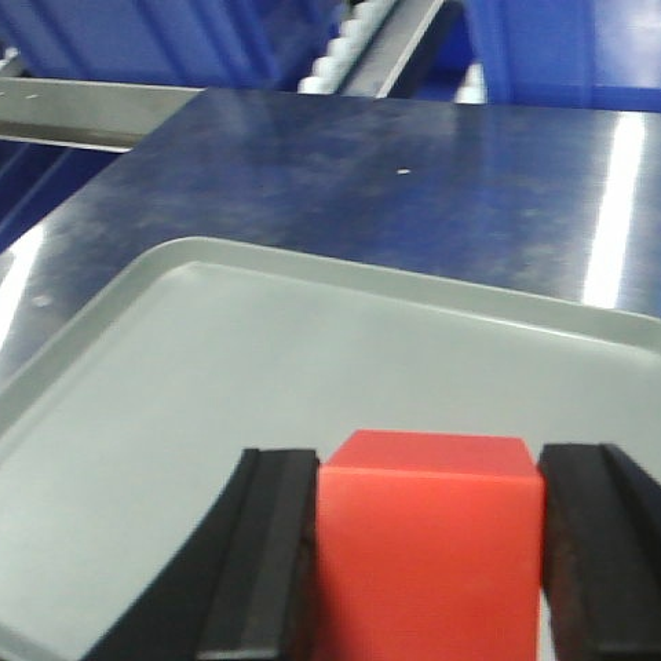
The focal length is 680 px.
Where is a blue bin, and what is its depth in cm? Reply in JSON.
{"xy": [265, 44], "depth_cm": 62.2}
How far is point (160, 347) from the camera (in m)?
0.389
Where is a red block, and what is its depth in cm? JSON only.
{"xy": [430, 519], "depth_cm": 9.6}
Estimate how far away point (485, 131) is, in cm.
50.4
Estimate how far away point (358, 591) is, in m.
0.079
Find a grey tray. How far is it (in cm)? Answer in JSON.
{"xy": [222, 347], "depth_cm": 38.3}
